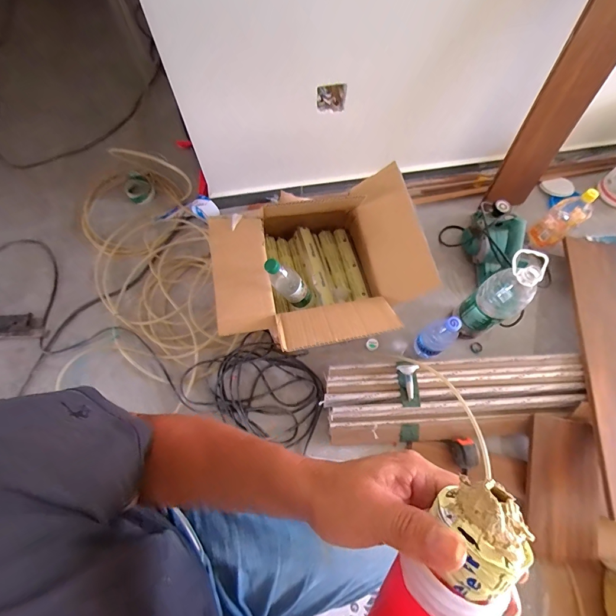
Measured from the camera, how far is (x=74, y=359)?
945 mm

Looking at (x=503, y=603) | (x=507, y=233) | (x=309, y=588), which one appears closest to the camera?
(x=503, y=603)

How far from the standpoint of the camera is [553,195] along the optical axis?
3.912 ft

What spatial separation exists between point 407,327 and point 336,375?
274 millimetres

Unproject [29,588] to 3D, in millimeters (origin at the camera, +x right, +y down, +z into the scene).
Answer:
(-150, 151, 181)

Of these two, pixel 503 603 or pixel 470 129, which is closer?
pixel 503 603

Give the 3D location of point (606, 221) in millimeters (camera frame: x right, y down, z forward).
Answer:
(1075, -310, 1214)

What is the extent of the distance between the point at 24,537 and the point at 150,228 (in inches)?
42.79

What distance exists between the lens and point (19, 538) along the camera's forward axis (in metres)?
0.185

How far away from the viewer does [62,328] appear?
102.2 centimetres

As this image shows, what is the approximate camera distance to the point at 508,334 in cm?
103.0

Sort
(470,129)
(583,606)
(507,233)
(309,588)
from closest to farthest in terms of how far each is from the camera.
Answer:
(309,588) < (583,606) < (507,233) < (470,129)

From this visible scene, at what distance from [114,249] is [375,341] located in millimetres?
882

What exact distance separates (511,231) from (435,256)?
0.272 metres

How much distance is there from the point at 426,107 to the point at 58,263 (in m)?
1.328

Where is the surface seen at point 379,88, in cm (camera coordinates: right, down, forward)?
(19.9, -60.9, 93.5)

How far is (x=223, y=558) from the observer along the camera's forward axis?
1.504 ft

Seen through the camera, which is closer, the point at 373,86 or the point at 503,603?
the point at 503,603

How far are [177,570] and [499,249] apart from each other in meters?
1.037

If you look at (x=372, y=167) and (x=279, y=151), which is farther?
(x=372, y=167)

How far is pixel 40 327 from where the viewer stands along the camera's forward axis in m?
1.006

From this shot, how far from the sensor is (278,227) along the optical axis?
1.055 metres

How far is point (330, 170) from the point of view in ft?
3.534
